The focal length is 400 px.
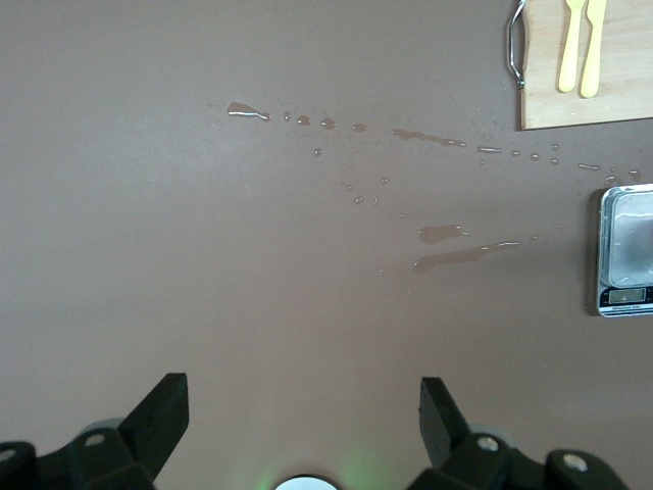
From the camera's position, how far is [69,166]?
609 millimetres

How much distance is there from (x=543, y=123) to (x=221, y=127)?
47.1 cm

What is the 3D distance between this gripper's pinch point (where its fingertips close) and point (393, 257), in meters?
0.479

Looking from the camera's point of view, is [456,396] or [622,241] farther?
[456,396]

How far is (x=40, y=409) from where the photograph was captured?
696 mm

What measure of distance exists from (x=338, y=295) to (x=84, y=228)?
421 mm

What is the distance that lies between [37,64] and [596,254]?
0.895 m

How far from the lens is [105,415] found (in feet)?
2.282

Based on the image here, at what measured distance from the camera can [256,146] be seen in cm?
59.7

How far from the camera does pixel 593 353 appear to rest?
650 mm

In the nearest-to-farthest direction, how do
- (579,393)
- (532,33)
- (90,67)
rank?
(532,33), (90,67), (579,393)

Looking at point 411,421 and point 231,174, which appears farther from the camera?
point 411,421

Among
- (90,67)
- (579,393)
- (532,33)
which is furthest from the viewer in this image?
(579,393)

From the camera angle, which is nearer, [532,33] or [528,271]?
[532,33]

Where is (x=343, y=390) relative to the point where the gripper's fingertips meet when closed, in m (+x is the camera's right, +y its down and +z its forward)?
(0.034, 0.179, 0.511)

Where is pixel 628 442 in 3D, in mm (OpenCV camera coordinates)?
(515, 334, 678)

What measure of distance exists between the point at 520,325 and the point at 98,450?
26.10 inches

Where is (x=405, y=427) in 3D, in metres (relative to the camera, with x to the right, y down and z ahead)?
(0.132, 0.309, 0.685)

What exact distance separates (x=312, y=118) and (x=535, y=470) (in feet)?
1.810

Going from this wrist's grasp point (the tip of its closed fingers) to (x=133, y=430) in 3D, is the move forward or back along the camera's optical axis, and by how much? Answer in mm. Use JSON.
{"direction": "back", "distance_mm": 50}

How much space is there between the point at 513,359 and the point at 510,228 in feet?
0.731

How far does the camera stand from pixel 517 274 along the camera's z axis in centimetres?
62.7

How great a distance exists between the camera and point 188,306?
25.65 inches

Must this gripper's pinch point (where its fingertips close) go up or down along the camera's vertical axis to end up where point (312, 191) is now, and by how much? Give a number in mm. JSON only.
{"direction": "up", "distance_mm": 151}

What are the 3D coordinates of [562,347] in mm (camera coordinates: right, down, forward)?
(386, 163, 649)

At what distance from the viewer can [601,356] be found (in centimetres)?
65.0

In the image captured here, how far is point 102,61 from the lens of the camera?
22.69 inches
